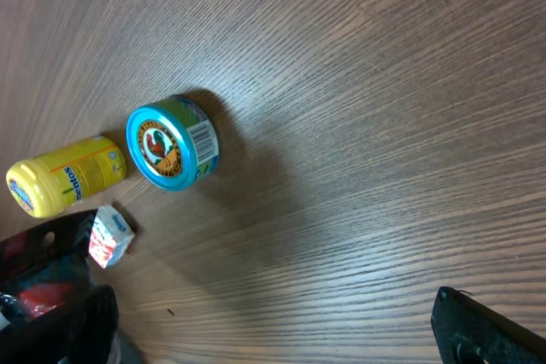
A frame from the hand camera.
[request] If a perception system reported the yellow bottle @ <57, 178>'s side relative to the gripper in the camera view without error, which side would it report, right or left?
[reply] left
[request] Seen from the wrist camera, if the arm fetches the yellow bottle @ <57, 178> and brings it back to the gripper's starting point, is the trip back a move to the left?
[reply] no
